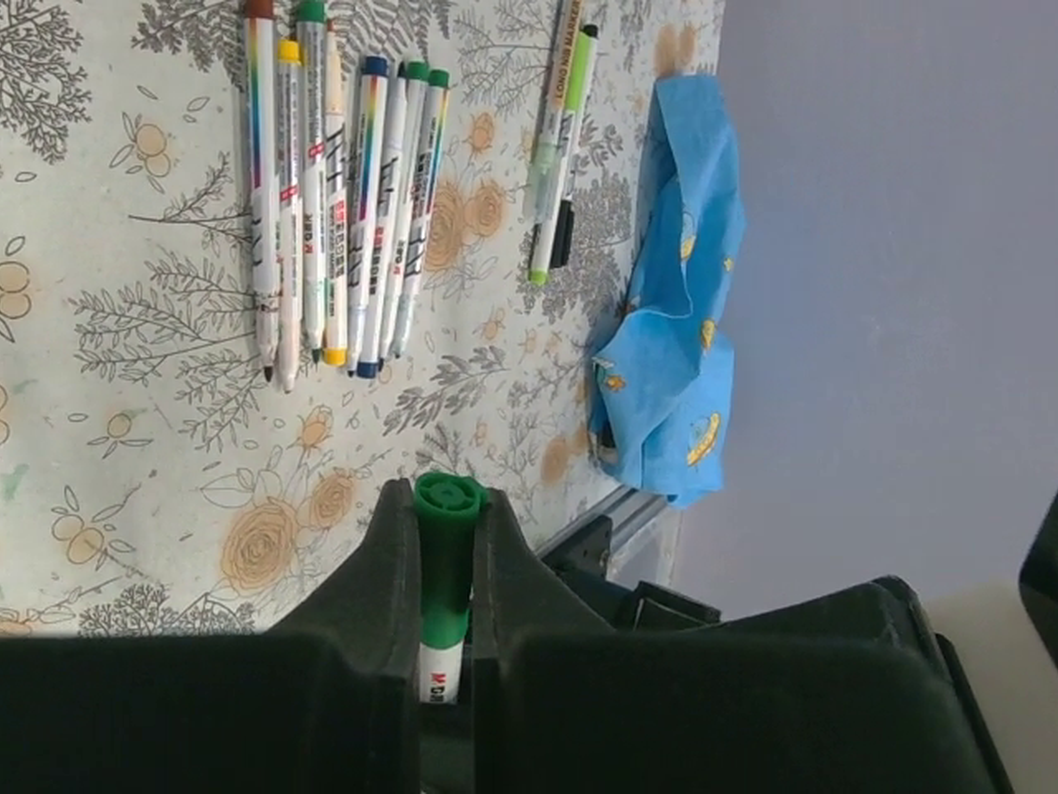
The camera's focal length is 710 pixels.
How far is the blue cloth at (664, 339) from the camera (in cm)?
55.3
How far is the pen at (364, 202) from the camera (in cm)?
29.0
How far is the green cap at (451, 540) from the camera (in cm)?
13.2
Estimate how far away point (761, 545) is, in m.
0.744
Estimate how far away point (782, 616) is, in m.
0.167
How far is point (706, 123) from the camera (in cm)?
50.5
